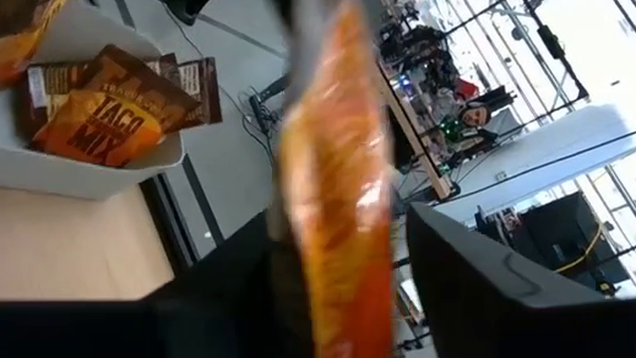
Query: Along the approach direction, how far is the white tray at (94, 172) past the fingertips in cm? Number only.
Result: 16.9
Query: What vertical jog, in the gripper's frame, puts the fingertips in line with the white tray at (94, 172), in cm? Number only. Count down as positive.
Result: 6.1
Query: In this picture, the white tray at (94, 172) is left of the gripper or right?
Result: left
